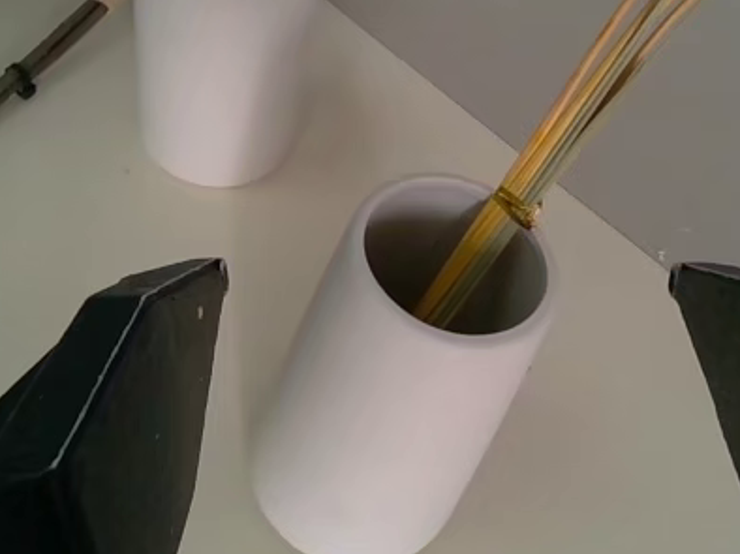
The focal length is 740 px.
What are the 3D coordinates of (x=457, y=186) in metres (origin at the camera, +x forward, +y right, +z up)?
(0.208, 0.025, 0.026)

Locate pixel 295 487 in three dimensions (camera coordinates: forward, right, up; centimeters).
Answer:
(24.5, -2.4, -6.7)

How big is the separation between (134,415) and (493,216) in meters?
0.148

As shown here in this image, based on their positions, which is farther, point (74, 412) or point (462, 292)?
point (462, 292)

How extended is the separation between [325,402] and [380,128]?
0.772ft

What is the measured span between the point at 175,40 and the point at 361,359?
6.75 inches

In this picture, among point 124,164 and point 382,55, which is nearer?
point 124,164

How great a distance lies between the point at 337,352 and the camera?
0.202 m

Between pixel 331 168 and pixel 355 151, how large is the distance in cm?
2.1

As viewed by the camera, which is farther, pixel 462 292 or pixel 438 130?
pixel 438 130

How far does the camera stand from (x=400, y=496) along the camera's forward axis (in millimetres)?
228

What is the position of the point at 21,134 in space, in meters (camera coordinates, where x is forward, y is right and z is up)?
(0.351, -0.166, 0.068)

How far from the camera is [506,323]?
20.8 cm

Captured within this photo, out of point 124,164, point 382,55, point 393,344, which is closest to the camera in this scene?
point 393,344

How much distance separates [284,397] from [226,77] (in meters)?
0.141

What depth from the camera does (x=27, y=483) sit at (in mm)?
59

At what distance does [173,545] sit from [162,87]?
0.266 m

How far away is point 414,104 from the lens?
43.6cm

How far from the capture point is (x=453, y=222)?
0.213m

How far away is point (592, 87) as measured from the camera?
0.179m

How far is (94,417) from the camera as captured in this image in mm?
64

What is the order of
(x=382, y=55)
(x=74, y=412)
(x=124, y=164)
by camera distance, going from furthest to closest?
1. (x=382, y=55)
2. (x=124, y=164)
3. (x=74, y=412)

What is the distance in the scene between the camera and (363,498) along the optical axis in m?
0.231
